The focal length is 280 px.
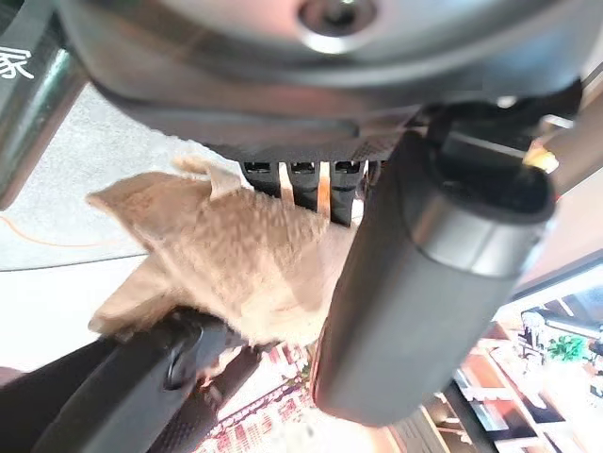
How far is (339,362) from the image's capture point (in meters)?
0.082

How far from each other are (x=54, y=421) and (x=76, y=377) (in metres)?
0.020

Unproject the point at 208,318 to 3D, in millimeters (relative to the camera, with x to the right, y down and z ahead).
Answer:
(-56, 42, 151)

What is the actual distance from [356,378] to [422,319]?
3.1cm

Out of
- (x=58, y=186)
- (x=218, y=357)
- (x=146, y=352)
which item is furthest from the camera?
(x=58, y=186)

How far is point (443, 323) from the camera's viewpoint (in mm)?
61

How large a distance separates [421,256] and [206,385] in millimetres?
184

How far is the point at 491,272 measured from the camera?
0.170ft

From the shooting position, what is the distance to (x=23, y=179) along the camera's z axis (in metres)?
0.273

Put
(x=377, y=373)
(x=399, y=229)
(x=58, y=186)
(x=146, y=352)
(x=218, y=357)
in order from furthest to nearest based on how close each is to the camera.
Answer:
(x=58, y=186) → (x=218, y=357) → (x=146, y=352) → (x=377, y=373) → (x=399, y=229)

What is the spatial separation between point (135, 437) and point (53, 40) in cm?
25.7

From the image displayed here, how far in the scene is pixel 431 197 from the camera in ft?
0.161

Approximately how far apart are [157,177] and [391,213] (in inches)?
5.17

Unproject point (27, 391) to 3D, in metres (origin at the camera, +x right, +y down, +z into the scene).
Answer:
(-0.143, 0.076, 0.140)

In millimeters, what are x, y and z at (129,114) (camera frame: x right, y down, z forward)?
(-39, -26, 61)

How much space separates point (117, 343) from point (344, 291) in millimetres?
129

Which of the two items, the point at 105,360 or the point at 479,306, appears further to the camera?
the point at 105,360

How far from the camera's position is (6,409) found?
0.438 feet

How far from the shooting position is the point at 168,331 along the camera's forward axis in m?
0.139

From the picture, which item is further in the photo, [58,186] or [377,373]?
[58,186]

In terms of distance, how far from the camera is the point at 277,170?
0.130 meters

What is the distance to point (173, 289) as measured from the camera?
5.71 inches

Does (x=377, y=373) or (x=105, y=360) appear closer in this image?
(x=377, y=373)
